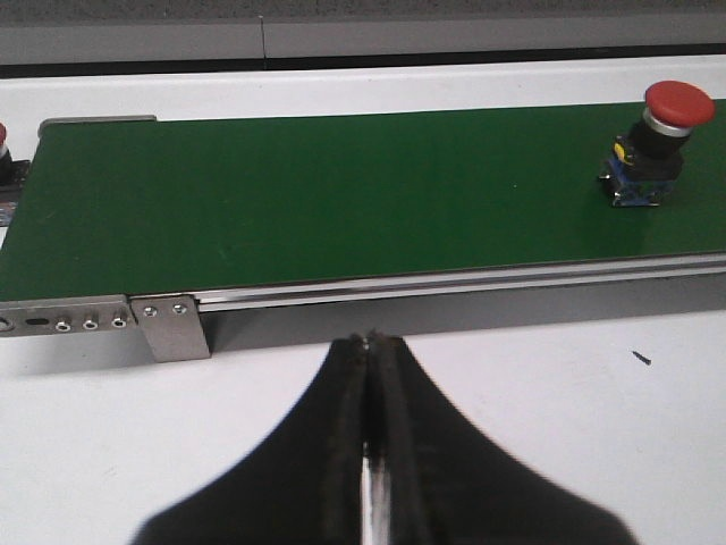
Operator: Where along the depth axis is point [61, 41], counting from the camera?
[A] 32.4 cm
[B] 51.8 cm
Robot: B
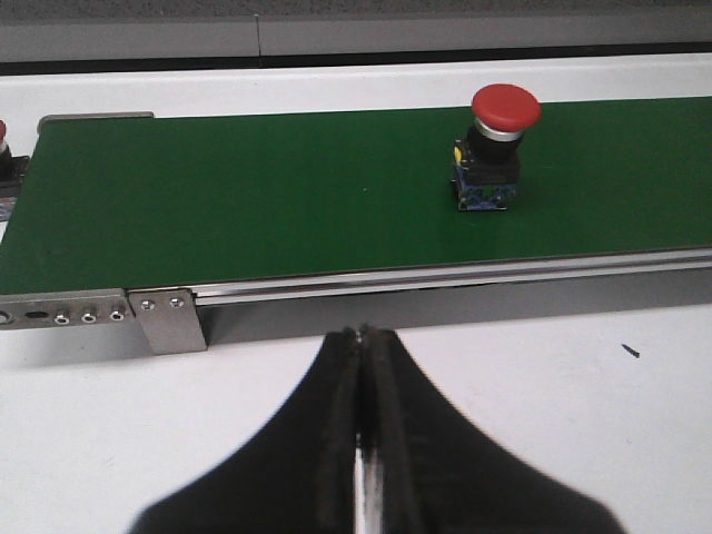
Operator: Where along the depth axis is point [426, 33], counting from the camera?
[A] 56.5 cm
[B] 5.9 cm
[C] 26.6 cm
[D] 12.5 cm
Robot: A
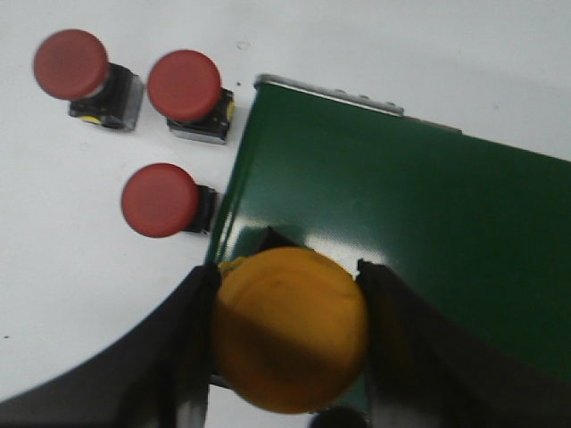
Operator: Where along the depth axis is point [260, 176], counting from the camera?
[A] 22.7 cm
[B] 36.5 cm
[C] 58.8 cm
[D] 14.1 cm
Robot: A
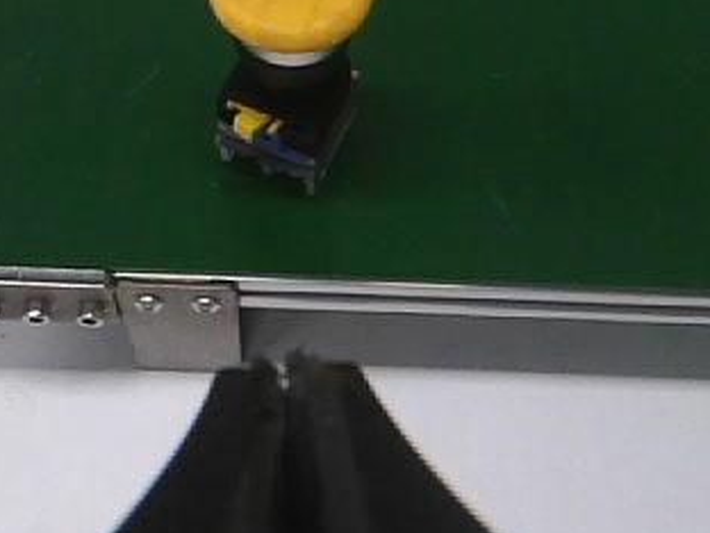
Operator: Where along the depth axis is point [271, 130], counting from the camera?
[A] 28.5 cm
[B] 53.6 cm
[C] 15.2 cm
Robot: A
